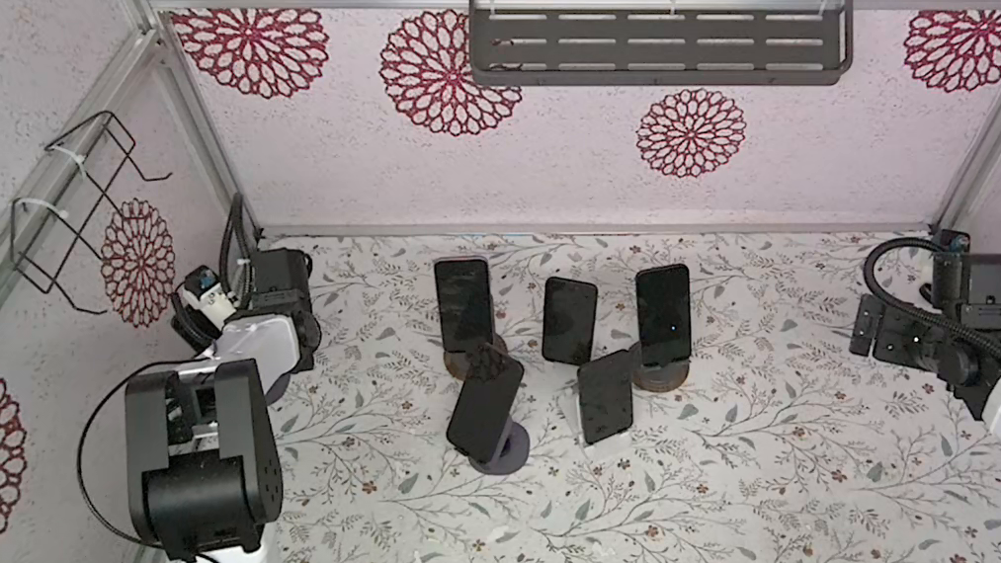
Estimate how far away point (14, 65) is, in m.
0.751
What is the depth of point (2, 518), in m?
0.738
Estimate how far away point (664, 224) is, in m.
1.277
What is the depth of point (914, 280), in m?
1.183
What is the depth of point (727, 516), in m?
0.924
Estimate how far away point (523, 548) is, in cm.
89.7
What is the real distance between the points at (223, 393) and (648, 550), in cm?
55.0
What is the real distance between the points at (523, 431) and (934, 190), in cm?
80.3
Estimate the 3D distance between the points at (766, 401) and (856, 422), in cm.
12.2
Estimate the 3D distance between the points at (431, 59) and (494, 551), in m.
0.671
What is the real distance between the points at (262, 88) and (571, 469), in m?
0.706
